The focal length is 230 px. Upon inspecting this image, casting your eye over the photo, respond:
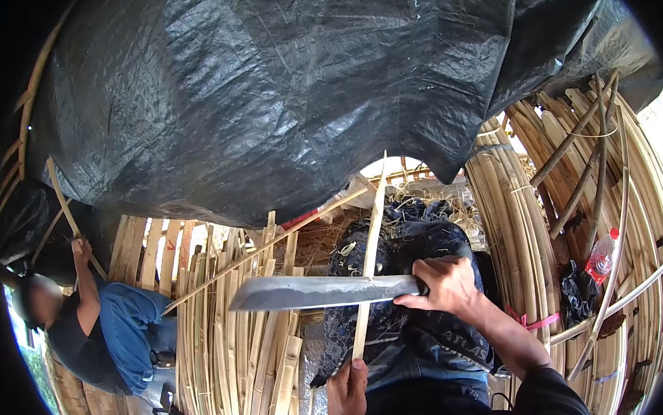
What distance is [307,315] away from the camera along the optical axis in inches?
24.25

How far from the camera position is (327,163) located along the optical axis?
0.643m

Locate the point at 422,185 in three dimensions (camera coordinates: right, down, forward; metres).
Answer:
(0.487, -0.122, 1.171)

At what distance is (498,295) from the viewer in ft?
1.464

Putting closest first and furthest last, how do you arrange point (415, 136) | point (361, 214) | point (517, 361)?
1. point (517, 361)
2. point (415, 136)
3. point (361, 214)

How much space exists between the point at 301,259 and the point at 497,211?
0.942 metres

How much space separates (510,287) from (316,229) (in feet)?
3.110

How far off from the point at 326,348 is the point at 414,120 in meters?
0.689

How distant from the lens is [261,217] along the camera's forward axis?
0.772 metres

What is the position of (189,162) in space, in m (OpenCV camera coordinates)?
(-0.339, -0.111, 0.464)

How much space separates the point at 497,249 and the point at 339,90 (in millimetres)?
547

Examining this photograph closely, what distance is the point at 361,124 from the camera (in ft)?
2.006

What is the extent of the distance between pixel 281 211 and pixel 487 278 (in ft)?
2.242

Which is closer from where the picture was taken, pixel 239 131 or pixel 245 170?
pixel 239 131

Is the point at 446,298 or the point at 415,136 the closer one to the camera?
the point at 446,298

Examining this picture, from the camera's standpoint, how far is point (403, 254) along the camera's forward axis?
24.16 inches

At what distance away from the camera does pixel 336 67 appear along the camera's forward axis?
1.324 feet

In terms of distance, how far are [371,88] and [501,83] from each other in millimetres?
339

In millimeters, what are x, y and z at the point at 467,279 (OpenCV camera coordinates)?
(209, 110, 298)

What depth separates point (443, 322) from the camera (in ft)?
1.336

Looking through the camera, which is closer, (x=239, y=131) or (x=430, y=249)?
(x=239, y=131)

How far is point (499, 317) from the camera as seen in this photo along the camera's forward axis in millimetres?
279

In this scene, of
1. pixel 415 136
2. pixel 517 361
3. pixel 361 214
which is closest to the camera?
pixel 517 361
